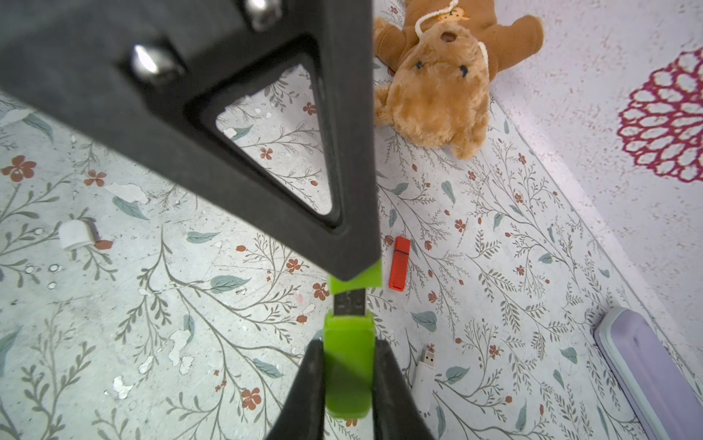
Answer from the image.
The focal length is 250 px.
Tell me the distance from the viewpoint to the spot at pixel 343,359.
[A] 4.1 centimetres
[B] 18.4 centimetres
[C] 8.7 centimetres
C

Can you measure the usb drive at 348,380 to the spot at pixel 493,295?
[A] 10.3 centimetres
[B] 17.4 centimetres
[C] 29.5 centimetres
C

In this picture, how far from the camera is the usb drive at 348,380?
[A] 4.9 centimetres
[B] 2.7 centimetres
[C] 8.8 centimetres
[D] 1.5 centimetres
C

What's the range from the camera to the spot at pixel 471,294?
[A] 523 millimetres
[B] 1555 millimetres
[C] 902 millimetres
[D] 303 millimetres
D

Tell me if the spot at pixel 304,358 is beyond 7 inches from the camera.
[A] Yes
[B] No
B

